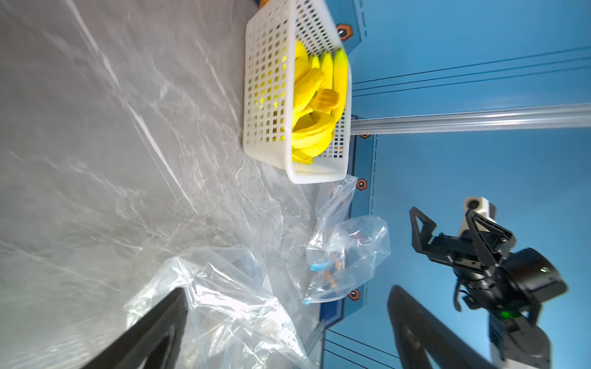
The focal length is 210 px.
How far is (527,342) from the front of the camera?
1.101ft

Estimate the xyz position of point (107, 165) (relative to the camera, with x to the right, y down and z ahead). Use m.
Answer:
(-0.159, -0.013, 0.182)

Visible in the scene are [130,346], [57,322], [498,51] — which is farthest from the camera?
[498,51]

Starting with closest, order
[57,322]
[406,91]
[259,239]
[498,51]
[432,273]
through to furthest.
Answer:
[57,322] → [259,239] → [498,51] → [406,91] → [432,273]

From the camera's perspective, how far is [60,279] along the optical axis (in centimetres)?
15.9

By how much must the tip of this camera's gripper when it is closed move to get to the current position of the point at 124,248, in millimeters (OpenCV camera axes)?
(-156, 10, 101)

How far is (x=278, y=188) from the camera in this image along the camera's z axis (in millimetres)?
444

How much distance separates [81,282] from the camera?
0.559 feet

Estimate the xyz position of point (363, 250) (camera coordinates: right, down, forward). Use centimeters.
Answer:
(19.6, 17.4, 55.0)

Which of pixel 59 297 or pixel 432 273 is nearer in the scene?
pixel 59 297

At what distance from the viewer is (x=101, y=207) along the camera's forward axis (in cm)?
17.9

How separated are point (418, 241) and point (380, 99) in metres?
0.436

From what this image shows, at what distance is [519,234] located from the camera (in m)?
0.607

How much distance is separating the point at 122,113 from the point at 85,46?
0.164 ft

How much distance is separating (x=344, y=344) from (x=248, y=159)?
80.6cm

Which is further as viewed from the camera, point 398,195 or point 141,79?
point 398,195

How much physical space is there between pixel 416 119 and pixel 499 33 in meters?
0.370

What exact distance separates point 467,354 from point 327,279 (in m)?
0.610

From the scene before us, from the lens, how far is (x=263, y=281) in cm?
41.4

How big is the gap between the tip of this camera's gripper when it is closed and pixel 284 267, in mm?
424

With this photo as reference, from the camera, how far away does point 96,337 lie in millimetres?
181

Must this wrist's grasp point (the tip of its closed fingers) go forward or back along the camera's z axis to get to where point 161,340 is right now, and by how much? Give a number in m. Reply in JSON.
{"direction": "back", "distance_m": 0.021}

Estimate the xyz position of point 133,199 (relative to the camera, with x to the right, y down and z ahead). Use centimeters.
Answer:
(-15.1, 1.7, 20.1)

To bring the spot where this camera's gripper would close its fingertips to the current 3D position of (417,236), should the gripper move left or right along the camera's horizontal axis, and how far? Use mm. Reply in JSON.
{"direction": "right", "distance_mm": 259}

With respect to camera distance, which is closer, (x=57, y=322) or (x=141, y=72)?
(x=57, y=322)

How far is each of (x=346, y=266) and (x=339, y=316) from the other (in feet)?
1.050

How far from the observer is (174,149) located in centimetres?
23.4
